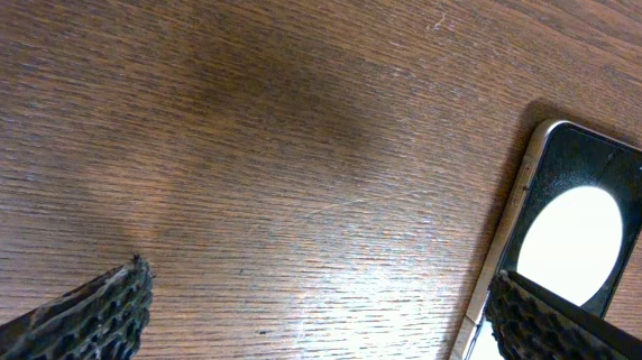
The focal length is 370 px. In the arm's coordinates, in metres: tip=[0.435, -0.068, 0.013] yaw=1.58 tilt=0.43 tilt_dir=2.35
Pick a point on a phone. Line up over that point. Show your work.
Phone: at (587, 184)
Going straight down, the gripper lands at: (302, 255)
Gap right in the picture ≈ 0.113 m
Gap up in the picture ≈ 0.018 m
Picture right, in the arm's axes = (cos(yaw), sin(yaw)) = (cos(1.58), sin(1.58)) = (-0.009, 1.000)
Picture up, in the arm's axes = (-sin(yaw), cos(yaw)) = (-1.000, -0.009)
Move = gap right · picture right + gap up · picture up = 0.113 · (-0.009, 1.000) + 0.018 · (-1.000, -0.009) = (-0.019, 0.113) m
Target = tip + move = (0.435, -0.068) + (-0.019, 0.113) = (0.416, 0.045) m
Length of the move = √((-0.019)² + 0.113²) = 0.115 m
Lined up before the move (within 0.02 m)? 0.115 ≥ 0.02, so no
